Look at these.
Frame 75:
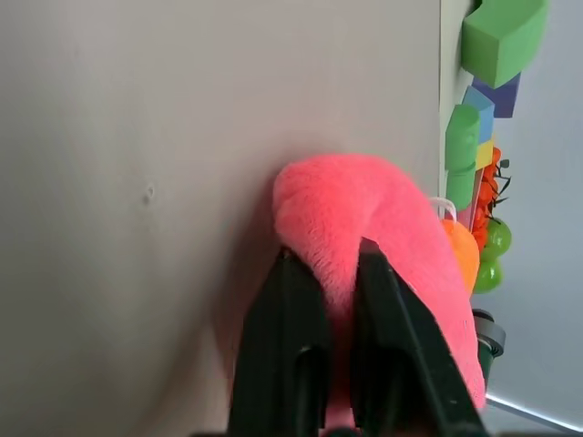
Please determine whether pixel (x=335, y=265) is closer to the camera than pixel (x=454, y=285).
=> yes
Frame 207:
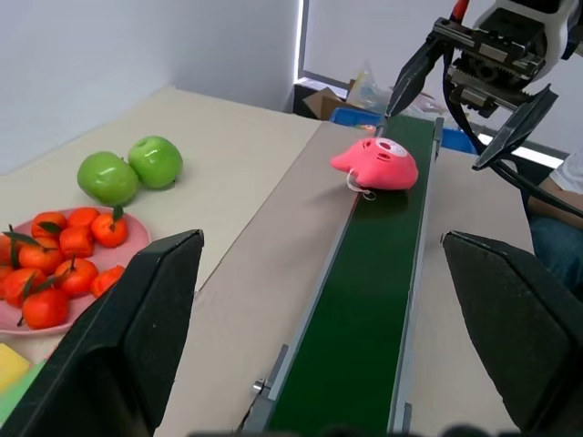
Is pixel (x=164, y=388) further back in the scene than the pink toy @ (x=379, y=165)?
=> no
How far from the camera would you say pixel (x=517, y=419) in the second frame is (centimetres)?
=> around 7.0 centimeters
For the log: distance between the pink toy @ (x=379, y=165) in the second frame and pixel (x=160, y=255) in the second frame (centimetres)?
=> around 35.9 centimeters
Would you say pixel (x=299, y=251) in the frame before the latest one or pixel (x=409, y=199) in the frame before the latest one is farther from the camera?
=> pixel (x=409, y=199) in the frame before the latest one
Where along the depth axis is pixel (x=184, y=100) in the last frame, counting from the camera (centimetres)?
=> around 79.2 centimeters
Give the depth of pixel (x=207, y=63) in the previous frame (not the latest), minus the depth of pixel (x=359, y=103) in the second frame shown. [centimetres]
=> -115.5 centimeters
